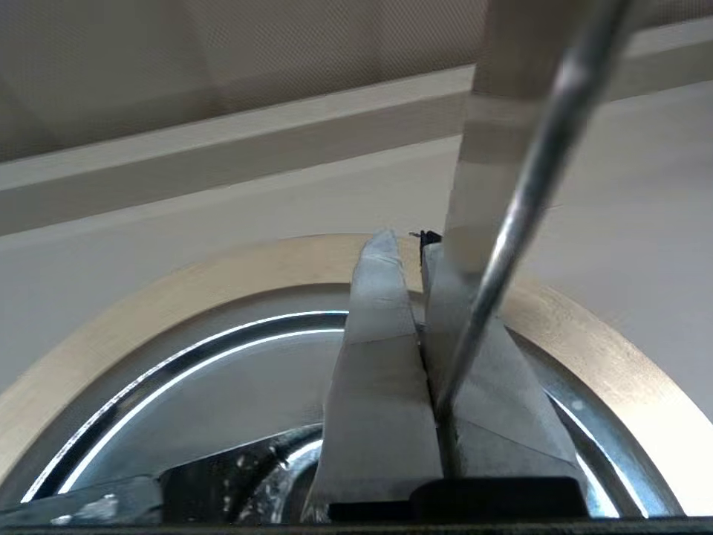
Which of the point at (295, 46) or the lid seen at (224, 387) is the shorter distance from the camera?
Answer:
The lid seen at (224, 387).
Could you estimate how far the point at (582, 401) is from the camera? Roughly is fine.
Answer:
164 millimetres.
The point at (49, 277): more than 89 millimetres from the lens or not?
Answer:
Yes.
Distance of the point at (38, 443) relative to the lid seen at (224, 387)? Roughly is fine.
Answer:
63 millimetres.
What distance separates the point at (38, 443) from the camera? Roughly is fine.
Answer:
165 millimetres.
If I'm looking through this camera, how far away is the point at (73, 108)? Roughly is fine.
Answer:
198 millimetres.
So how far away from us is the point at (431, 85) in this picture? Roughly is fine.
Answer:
208 millimetres.
